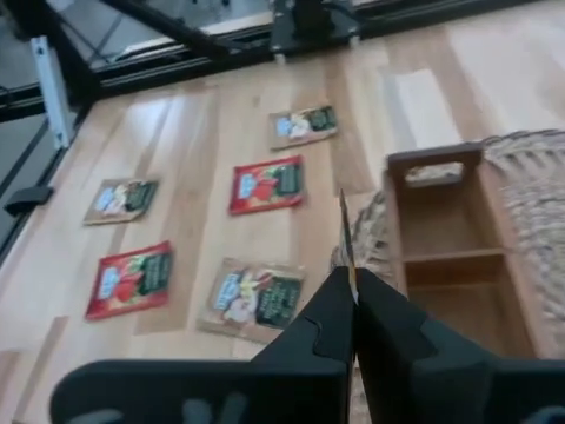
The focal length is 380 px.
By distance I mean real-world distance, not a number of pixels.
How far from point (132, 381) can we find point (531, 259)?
301 millimetres

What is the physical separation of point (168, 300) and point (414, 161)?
235 millimetres

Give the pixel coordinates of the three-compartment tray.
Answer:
(453, 246)

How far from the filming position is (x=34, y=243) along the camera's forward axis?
0.44 meters

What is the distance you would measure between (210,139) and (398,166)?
27.2 centimetres

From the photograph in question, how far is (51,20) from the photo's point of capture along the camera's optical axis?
1.785 ft

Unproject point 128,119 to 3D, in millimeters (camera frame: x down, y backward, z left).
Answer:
(-132, -563, 217)

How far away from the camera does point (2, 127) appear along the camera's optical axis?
0.66 meters

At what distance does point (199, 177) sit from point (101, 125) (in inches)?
9.12

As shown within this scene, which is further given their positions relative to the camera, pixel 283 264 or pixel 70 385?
pixel 283 264

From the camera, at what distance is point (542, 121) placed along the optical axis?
1.144 ft

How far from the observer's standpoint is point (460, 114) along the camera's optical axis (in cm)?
38.6

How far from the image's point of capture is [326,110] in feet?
1.47

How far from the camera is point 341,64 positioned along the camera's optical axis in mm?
508

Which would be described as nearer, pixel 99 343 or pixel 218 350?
pixel 218 350

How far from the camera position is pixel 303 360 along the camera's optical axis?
0.06 metres

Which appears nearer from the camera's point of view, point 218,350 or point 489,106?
point 218,350

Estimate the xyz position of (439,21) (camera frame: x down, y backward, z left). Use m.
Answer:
(-0.264, -0.512, -0.218)
